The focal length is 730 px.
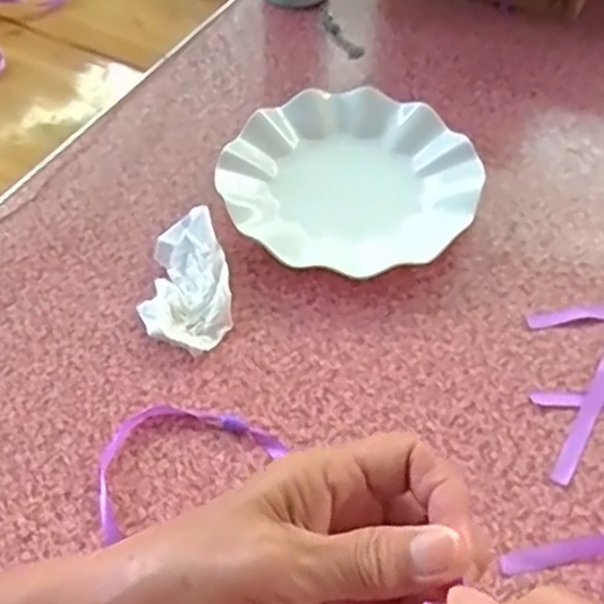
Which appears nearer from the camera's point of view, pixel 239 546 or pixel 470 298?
pixel 239 546

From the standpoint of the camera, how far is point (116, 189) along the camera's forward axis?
551 millimetres

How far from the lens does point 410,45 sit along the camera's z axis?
65.5 cm

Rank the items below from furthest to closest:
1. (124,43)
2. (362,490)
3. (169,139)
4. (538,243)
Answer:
1. (124,43)
2. (169,139)
3. (538,243)
4. (362,490)

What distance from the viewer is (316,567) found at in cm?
24.6

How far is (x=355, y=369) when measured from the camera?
0.466 m

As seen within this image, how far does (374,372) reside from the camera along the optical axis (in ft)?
1.529

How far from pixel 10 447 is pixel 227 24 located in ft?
1.412

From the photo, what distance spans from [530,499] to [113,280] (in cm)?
29.8

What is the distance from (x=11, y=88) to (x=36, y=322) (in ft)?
1.038

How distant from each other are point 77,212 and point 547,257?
1.117ft

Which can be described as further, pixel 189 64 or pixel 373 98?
pixel 189 64

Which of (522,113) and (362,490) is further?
(522,113)

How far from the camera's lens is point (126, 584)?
25.6 centimetres

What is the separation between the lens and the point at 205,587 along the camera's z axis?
0.246 metres

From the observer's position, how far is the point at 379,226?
0.533m

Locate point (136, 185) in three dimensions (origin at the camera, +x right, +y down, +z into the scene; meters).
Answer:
(-0.128, -0.090, 0.556)

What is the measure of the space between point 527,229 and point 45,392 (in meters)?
0.349

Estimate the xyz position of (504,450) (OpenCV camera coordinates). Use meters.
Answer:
(0.117, 0.085, 0.437)

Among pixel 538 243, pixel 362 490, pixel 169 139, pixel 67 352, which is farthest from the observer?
pixel 169 139

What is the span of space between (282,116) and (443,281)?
0.187m

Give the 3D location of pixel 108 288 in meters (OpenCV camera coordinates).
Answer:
(-0.134, -0.010, 0.501)

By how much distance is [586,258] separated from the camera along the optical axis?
518 mm
